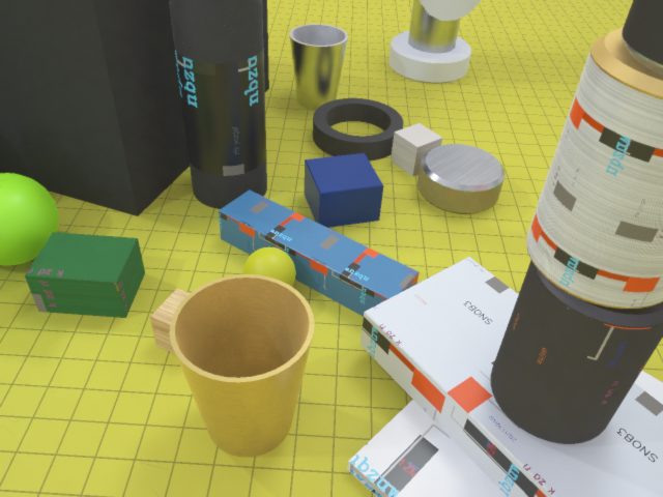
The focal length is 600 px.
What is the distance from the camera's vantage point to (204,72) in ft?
1.619

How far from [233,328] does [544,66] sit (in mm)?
698

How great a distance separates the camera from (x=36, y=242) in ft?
1.602

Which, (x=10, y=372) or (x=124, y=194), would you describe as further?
(x=124, y=194)

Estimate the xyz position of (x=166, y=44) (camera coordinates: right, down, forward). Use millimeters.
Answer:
(-150, -186, 541)

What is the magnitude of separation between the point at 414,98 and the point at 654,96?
1.920 feet

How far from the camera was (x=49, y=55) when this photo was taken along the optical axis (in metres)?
0.486

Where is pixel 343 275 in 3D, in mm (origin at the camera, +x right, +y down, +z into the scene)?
(9, 22, 473)

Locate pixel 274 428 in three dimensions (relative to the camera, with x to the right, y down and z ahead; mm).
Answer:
(-36, 111, 369)

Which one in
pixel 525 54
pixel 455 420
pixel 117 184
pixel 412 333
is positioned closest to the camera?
pixel 455 420

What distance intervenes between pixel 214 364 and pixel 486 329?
0.188 metres

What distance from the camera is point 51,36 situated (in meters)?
0.474

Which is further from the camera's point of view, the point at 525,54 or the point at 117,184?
the point at 525,54

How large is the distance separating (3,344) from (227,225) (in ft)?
0.650

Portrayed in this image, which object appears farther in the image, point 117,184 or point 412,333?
point 117,184

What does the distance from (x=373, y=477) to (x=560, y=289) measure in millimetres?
168

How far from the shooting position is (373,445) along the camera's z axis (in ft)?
1.265

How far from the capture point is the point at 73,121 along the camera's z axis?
0.523 metres

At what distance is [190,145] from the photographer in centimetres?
55.6

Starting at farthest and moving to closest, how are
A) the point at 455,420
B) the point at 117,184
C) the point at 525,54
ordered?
the point at 525,54
the point at 117,184
the point at 455,420

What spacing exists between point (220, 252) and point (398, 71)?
1.417 feet

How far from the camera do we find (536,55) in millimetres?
915

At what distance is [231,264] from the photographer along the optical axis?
0.526 meters
